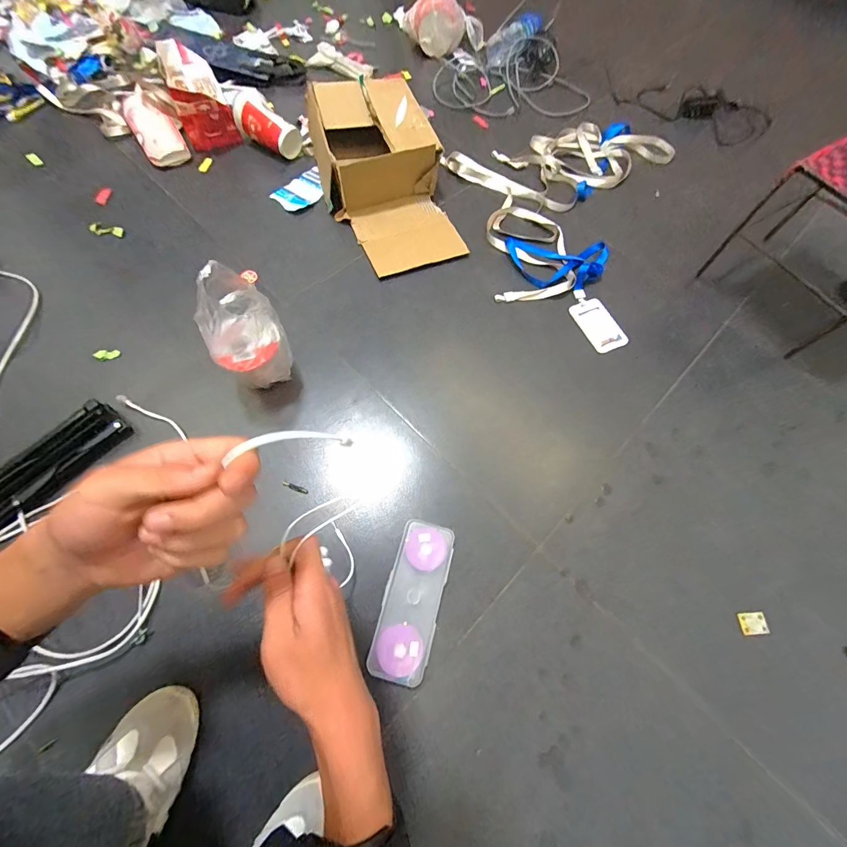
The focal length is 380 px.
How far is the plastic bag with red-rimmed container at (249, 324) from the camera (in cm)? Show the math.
Edge pixels: (212, 260), (266, 388)
True span ≈ 19.7 cm
Apparent span = √((266 - 212)² + (388 - 260)²) = 139 px
Distance = focal length · true span / apparent span = 380 · 19.7 / 139 = 53.9 cm
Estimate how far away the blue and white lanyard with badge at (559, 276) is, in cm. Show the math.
Edge pixels: (507, 198), (624, 346)
True span ≈ 36.8 cm
Apparent span = √((624 - 507)² + (346 - 198)²) = 189 px
Distance = focal length · true span / apparent span = 380 · 36.8 / 189 = 74.0 cm
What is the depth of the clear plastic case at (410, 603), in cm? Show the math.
Edge pixels: (433, 525), (391, 683)
True span ≈ 22.1 cm
Apparent span = √((433 - 391)² + (683 - 525)²) = 163 px
Distance = focal length · true span / apparent span = 380 · 22.1 / 163 = 51.5 cm
